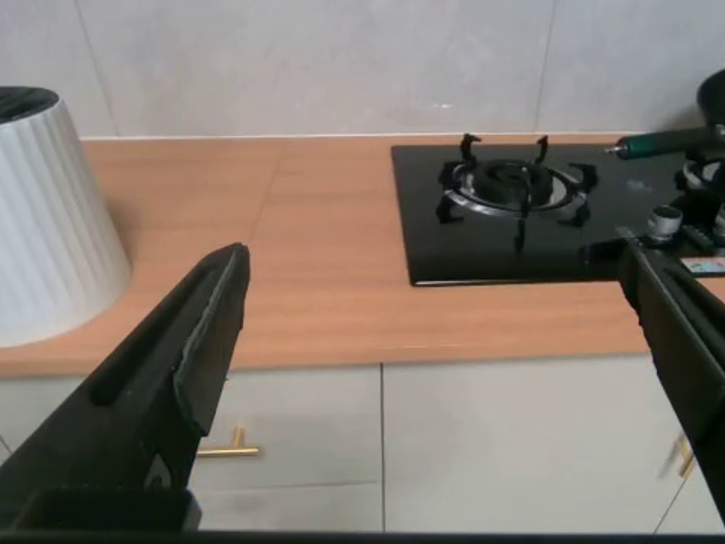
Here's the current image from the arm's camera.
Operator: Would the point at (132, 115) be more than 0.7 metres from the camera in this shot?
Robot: Yep.
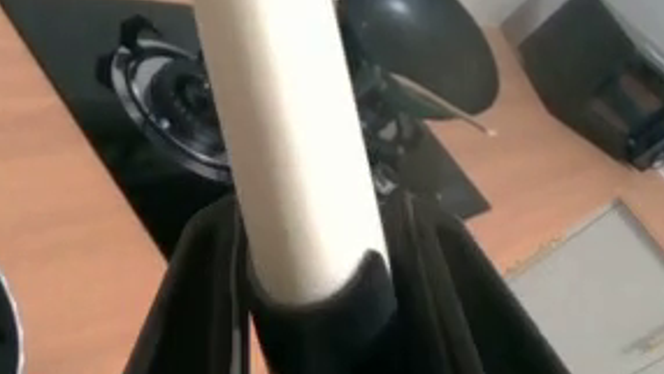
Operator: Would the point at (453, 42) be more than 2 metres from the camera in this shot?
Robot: Nope.
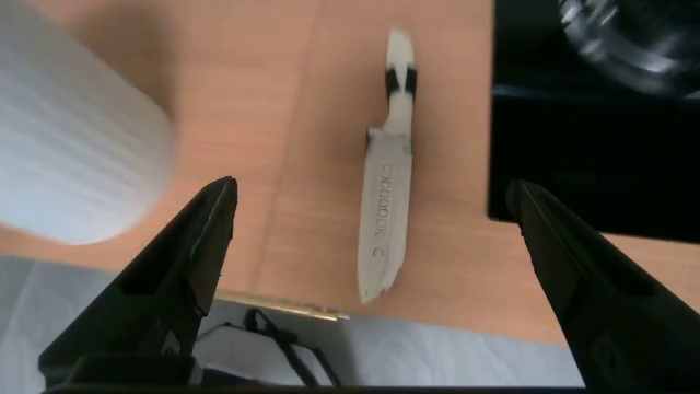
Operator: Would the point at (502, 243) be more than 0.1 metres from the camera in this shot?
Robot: Yep.
